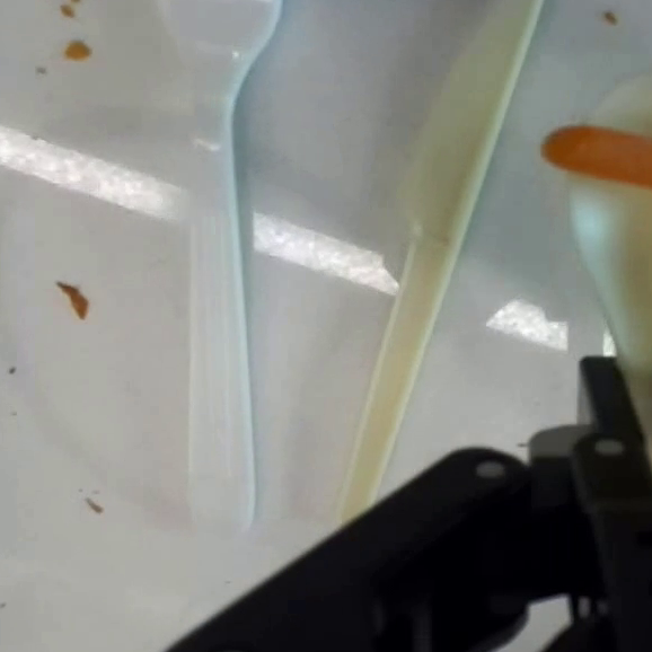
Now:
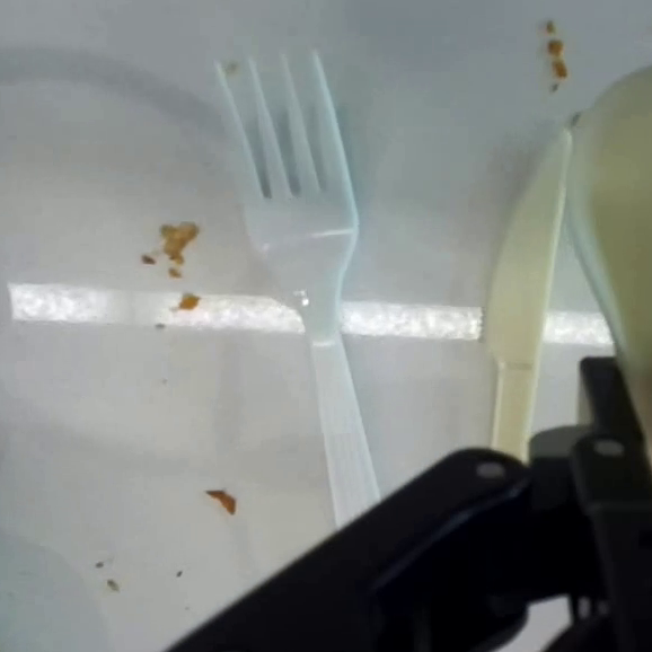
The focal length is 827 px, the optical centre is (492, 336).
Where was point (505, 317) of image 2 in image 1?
[432, 171]
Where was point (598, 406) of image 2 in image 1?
on the gripper
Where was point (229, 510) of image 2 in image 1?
[79, 312]
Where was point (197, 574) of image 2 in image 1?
[29, 377]
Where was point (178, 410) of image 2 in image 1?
[43, 176]
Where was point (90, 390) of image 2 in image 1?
out of view
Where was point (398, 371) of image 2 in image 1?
[297, 204]
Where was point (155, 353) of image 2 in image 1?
[28, 101]
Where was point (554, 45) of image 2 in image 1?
out of view
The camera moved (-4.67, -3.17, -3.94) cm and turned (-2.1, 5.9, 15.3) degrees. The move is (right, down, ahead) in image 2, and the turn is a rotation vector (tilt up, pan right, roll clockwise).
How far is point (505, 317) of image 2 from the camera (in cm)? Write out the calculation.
In image 1: (432, 171)
Lens distortion: small
Corrected for the turn = (432, 171) rotated by (2.1, -5.9, -15.3) degrees = (299, 170)
Parallax in x = 299 - 505 = -206 px
Pixels from centre = 299 - 492 = -193 px
Depth = (focal length * move right - pixels from centre * move ahead) / parallax = (827 * (-4.67) - (-193) * (-3.94)) / (-206) = (-3862.09 - 760.42) / (-206) = -4622.51 / (-206) = 22.4 cm
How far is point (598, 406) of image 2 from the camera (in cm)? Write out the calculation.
In image 1: it moves with the camera, so can't triangulate
Estimated depth: about 14.9 cm
